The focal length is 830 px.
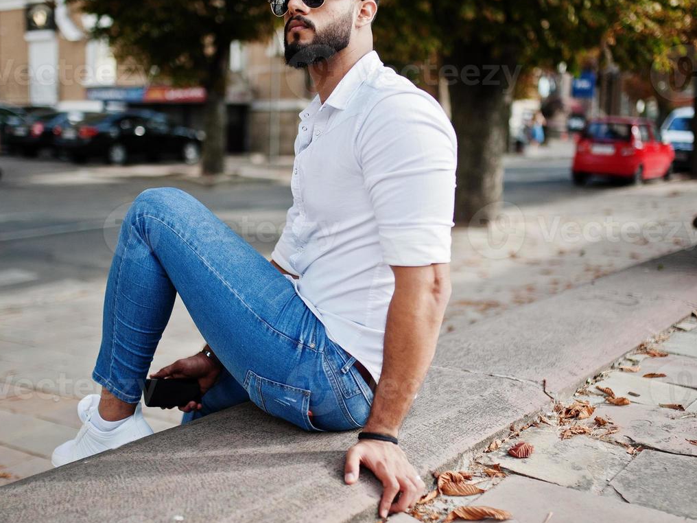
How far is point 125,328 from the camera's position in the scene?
8.36 feet

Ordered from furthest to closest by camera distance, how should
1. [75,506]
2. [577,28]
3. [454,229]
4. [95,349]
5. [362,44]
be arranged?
[454,229] > [577,28] > [95,349] > [362,44] > [75,506]

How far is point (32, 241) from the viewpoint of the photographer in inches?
456

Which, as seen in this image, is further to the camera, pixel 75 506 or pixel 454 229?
pixel 454 229

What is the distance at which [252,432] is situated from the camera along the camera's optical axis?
2.63m

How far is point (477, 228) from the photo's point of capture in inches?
514

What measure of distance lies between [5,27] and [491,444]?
42767mm

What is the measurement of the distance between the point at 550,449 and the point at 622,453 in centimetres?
23

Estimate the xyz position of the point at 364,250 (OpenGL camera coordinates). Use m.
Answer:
(0.05, 0.03, -2.44)

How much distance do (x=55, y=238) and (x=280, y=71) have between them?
22083mm

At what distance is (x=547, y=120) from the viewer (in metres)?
50.5

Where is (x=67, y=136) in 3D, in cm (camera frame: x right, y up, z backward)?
(-840, 375, -2504)

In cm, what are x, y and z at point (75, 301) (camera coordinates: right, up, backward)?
(-260, -38, -802)

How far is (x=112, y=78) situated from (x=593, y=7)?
30.4 metres

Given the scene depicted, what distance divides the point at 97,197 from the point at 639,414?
16.0m

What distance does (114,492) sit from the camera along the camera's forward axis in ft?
7.31

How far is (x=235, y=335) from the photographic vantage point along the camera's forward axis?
7.99 ft

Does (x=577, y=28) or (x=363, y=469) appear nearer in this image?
(x=363, y=469)

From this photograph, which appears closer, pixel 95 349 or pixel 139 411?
pixel 139 411

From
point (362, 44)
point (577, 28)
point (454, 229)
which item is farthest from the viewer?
point (454, 229)

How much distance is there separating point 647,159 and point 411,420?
2091cm

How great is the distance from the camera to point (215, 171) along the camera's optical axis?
866 inches

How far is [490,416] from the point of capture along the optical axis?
287 cm
